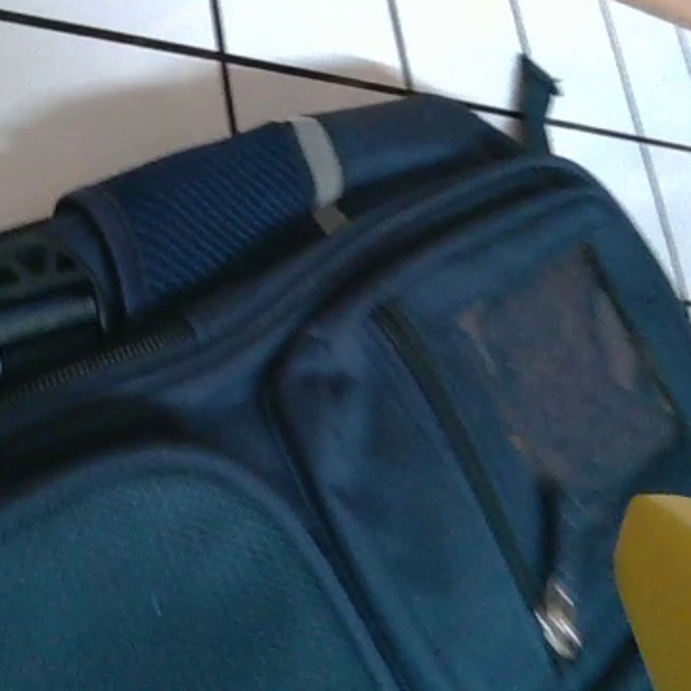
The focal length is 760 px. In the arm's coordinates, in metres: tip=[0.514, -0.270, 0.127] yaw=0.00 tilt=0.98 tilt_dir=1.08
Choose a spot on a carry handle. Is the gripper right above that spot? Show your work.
Carry handle: at (202, 223)
Spot straight below the gripper: (40, 535)
Error right in the image ≈ 0.042 m
Error up in the image ≈ 0.081 m
Image right, in the arm's axes = (cos(yaw), sin(yaw)) = (cos(0.00), sin(0.00)) = (1.000, 0.000)
Image up, in the arm's axes = (-sin(yaw), cos(yaw)) = (0.000, 1.000)
Move = error right × image right + error up × image up = 0.042 × (1.000, 0.000) + 0.081 × (0.000, 1.000) = (0.042, 0.081) m
New position = tip + move = (0.514, -0.270) + (0.042, 0.081) = (0.556, -0.189) m
Distance to move = √(0.042² + 0.081²) = 0.091 m
Lined up (within 0.02 m)? 0.091 ≥ 0.02, so no
